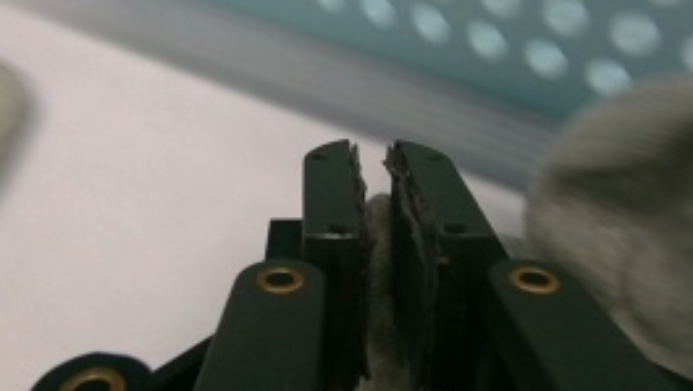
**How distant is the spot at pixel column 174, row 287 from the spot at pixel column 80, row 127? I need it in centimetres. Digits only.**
5.9

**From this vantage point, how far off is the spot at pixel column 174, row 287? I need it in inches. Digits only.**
5.4

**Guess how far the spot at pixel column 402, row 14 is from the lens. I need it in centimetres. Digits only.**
14.7

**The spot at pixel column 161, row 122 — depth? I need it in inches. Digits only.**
6.3

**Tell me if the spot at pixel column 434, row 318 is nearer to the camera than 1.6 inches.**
No

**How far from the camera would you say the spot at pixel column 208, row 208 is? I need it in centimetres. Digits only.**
14.6

